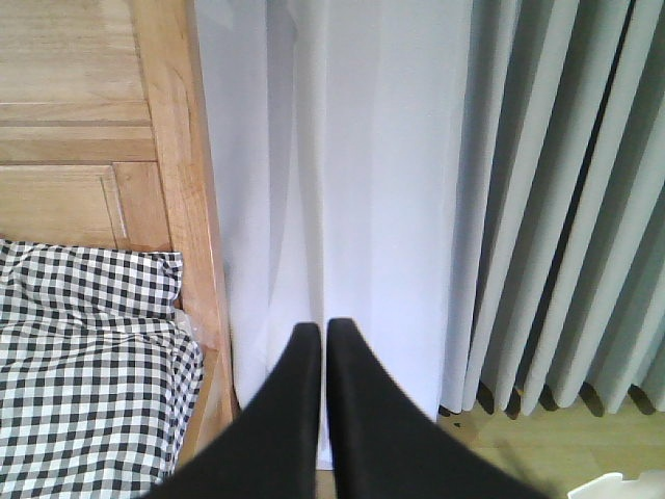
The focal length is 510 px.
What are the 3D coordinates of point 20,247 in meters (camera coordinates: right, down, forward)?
(-0.453, 0.030, 0.783)

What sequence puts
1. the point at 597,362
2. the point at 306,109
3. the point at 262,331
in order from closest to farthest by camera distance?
1. the point at 306,109
2. the point at 262,331
3. the point at 597,362

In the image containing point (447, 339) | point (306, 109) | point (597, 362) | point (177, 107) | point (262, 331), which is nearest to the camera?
point (177, 107)

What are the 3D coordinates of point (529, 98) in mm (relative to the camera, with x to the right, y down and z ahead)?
(354, -222, 885)

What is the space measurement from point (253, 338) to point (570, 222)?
658 millimetres

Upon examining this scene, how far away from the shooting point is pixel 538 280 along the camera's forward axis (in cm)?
108.0

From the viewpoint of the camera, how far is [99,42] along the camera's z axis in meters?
0.666

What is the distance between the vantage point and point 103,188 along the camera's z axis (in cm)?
76.1

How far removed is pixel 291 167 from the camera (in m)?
0.865

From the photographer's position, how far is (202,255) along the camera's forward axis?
80.3 cm

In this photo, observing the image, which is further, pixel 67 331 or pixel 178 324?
pixel 178 324

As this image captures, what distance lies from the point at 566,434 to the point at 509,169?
0.711 metres

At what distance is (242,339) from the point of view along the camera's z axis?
3.140 ft

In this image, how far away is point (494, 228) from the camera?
1031 millimetres

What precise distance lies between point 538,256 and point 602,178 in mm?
193

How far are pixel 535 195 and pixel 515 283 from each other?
20.4 centimetres

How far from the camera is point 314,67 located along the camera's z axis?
74.1 centimetres

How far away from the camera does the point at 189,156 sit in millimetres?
726

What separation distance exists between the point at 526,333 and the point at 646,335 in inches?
10.51

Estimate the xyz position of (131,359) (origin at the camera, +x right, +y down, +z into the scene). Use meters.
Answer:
(-0.245, 0.169, 0.670)

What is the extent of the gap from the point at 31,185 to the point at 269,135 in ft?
1.196

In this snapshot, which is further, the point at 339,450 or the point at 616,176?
the point at 616,176
